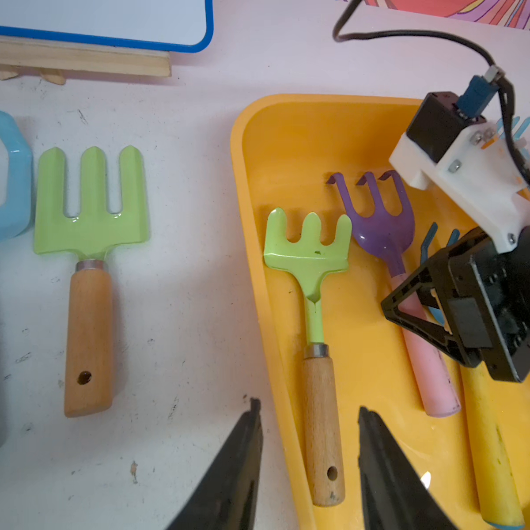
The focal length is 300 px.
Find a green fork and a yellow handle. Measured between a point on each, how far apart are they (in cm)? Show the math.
Green fork: pixel (90, 234), depth ≈ 21.3 cm
Yellow handle: pixel (493, 473), depth ≈ 21.2 cm
Difference across the image ≈ 33.1 cm
Depth difference = 21.3 − 21.2 = 0.1 cm
Distance = √(difference across the image² + depth difference²) = √(33.1² + 0.1²) = 33.1 cm
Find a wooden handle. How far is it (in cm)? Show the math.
Position in the image: (87, 356)
Edges: (88, 414), (92, 268)
Apparent size = √((92 − 88)² + (414 − 268)²) = 146 px
Physical size ≈ 8.1 cm
Depth = focal length × physical size / apparent size = 300 × 8.1 / 146 = 16.6 cm
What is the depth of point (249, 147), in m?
0.227
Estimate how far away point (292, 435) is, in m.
0.145
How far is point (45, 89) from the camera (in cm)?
24.9
